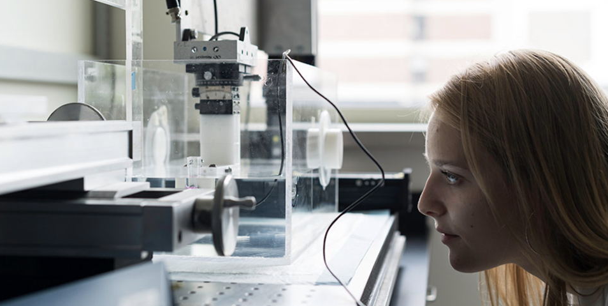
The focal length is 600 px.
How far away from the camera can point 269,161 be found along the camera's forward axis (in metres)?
0.96

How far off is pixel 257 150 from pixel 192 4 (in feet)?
1.04

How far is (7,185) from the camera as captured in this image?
432 mm

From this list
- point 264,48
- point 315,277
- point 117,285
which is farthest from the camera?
point 264,48

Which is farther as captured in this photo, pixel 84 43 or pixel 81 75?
pixel 84 43

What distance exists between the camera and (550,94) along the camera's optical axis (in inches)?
32.0

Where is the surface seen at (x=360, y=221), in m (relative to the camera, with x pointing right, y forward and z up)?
(0.12, 1.32, -0.15)

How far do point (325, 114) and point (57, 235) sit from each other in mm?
814

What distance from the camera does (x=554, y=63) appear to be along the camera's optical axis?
0.84m

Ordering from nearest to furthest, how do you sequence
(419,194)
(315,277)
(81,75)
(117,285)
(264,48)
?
1. (117,285)
2. (315,277)
3. (81,75)
4. (264,48)
5. (419,194)

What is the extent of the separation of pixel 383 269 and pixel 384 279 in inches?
1.7

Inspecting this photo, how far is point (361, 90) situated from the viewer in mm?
2430

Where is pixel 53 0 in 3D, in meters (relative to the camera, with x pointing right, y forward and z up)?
(-0.86, 2.06, 0.52)

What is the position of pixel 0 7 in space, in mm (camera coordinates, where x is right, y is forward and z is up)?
(-904, 1794, 433)

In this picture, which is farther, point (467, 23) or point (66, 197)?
point (467, 23)

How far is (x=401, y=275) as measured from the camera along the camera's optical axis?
130 centimetres

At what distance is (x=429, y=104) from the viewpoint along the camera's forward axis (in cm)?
96

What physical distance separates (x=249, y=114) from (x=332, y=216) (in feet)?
1.30

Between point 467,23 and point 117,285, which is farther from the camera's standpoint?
point 467,23

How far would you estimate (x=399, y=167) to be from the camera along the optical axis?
2226mm

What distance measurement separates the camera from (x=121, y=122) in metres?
0.62

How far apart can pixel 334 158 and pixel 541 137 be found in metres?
0.54

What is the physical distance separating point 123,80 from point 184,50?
14cm
